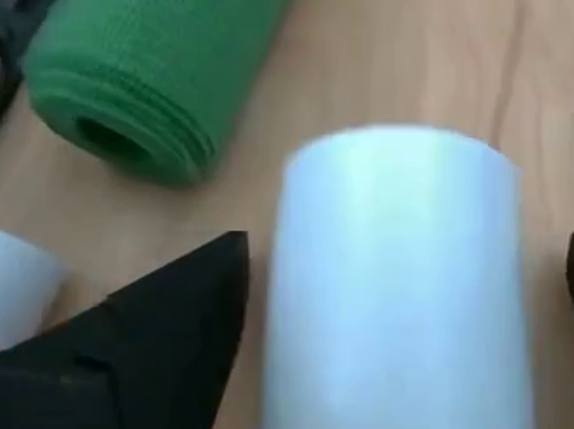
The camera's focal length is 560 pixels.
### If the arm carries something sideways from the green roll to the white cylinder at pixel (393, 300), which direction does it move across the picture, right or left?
right

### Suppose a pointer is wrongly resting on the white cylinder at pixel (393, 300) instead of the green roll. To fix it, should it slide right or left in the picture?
left

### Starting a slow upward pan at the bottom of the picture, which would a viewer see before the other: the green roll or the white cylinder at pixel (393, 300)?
the white cylinder

